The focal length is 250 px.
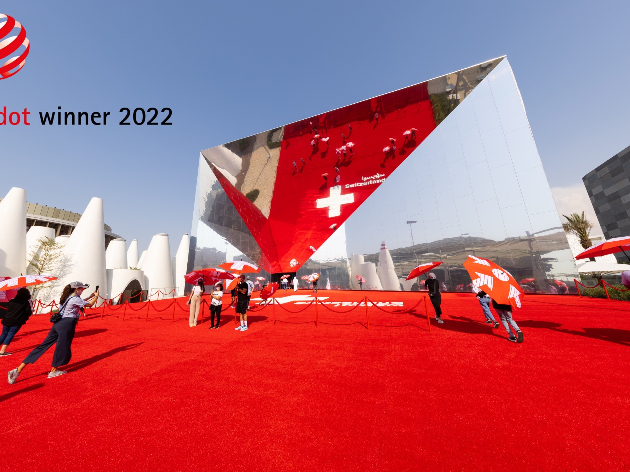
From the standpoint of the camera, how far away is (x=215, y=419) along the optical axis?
299cm

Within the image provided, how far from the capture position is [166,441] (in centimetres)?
259

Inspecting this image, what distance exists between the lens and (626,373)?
4219mm

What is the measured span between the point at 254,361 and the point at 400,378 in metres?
2.79

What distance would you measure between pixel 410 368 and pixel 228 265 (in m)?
6.63

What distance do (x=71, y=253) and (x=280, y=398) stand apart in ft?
64.8

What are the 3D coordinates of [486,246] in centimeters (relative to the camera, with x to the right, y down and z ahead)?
(1097, 69, 1686)

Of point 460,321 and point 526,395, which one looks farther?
point 460,321

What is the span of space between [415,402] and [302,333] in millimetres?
4495

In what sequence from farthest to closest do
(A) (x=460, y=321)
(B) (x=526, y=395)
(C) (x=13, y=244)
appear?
(C) (x=13, y=244)
(A) (x=460, y=321)
(B) (x=526, y=395)

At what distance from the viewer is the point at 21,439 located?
8.38 feet

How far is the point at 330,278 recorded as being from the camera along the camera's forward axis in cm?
2282

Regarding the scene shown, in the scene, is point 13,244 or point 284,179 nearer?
point 13,244

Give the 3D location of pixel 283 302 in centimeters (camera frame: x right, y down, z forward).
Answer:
(-195, 401, 1507)

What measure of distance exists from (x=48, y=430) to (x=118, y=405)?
69 centimetres

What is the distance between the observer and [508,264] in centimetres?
1620

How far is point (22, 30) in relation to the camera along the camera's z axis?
7986mm

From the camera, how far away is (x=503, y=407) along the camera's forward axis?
3.26 metres

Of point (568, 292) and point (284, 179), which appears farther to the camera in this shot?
point (284, 179)

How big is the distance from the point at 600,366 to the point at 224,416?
6099mm

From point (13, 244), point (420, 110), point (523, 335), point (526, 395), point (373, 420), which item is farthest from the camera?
point (420, 110)

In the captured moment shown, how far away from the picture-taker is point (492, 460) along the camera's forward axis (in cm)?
236

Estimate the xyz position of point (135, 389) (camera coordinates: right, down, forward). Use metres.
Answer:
(-2.83, 2.40, 3.80)
